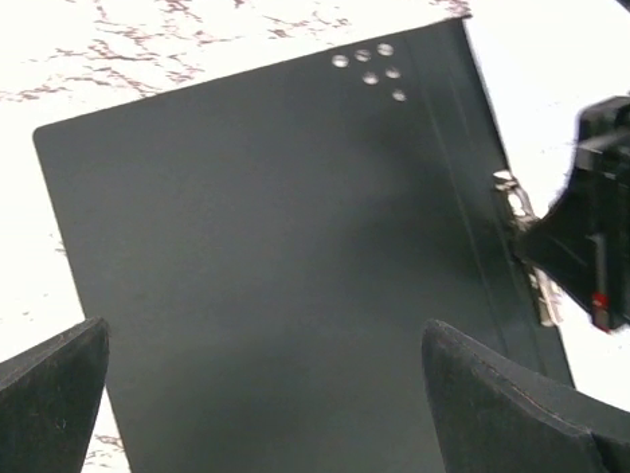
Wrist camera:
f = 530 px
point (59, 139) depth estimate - 30.4 centimeters.
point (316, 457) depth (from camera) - 30.6 centimeters.
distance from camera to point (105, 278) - 29.9 centimeters.
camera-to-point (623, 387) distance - 34.1 centimeters.
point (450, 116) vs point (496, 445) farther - Point (450, 116).
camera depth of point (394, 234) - 32.9 centimeters.
